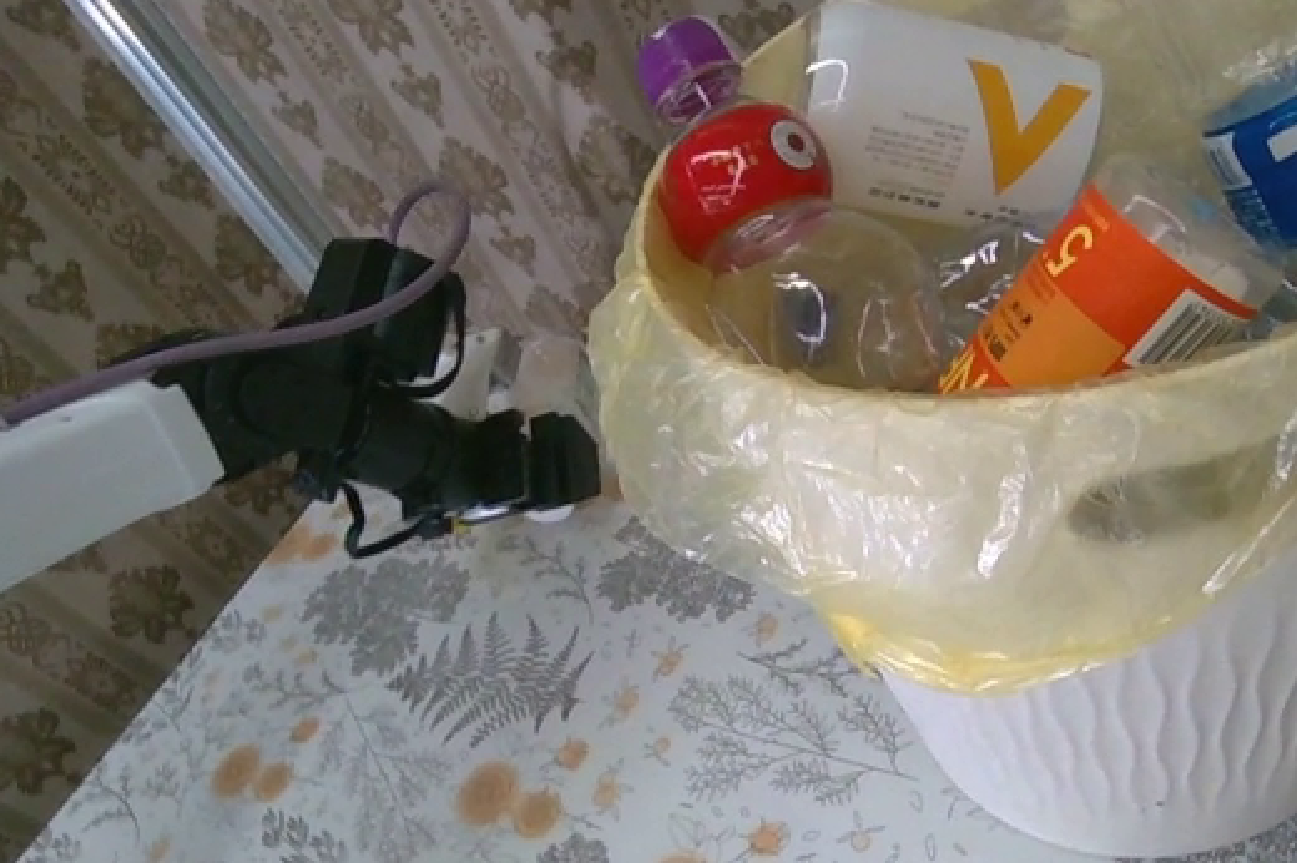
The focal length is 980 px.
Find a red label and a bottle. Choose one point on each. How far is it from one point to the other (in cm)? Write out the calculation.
Red label: pixel (752, 158), depth ≈ 29.9 cm
Bottle: pixel (824, 295), depth ≈ 31.1 cm
Difference across the image ≈ 4.6 cm
Depth difference = 31.1 - 29.9 = 1.2 cm
Total distance = sqrt(difference across the image^2 + depth difference^2) = sqrt(4.6^2 + 1.2^2) = 4.8 cm
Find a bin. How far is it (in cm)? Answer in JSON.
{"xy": [1128, 594], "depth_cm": 24.3}
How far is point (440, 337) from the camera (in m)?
0.534
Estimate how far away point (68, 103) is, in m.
0.709
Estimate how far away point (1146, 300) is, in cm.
25.3
